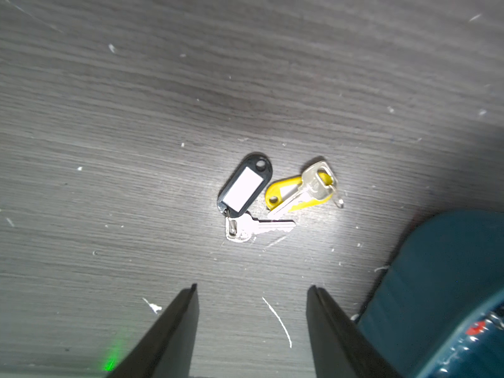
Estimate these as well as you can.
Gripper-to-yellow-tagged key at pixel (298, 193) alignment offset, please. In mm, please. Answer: right 35 millimetres, up 16 millimetres
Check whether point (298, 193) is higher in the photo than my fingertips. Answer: yes
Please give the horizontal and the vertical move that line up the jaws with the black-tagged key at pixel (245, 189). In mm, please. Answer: left 1 millimetre, up 19 millimetres
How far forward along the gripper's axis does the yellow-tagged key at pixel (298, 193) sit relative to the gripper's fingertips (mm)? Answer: 66 millimetres
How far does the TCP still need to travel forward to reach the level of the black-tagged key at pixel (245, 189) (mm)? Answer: 65 millimetres
